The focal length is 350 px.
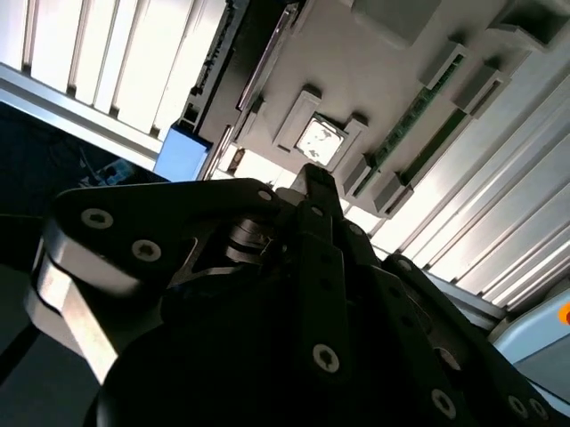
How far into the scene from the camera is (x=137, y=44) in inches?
11.49

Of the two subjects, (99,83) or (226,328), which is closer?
(226,328)

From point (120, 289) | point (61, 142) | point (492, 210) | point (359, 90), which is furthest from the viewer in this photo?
point (61, 142)

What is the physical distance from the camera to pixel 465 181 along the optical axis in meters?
0.34

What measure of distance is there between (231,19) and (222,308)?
4.55 inches

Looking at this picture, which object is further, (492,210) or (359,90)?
(492,210)

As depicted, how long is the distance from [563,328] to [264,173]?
1.207 feet

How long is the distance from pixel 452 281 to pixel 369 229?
0.13 meters

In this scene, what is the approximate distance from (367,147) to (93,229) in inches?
10.92

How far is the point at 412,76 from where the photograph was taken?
11.14 inches

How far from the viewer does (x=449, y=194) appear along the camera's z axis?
0.34 meters

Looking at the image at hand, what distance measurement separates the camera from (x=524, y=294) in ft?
1.33

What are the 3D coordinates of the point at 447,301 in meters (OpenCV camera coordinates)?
(0.053, 0.029, 0.113)

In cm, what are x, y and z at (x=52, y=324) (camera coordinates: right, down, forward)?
(-5.7, 2.8, 8.5)

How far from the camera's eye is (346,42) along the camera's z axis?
0.27 meters

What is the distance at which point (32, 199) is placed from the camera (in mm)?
1377

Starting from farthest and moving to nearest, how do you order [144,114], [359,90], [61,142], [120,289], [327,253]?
[61,142]
[144,114]
[359,90]
[327,253]
[120,289]

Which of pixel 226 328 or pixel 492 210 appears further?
pixel 492 210

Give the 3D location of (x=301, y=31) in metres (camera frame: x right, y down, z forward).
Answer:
(0.014, -0.140, 0.271)

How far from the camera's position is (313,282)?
3.25 inches

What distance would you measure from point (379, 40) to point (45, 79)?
29.0 centimetres

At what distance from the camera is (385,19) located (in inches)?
5.62

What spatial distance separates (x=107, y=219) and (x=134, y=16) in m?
0.27
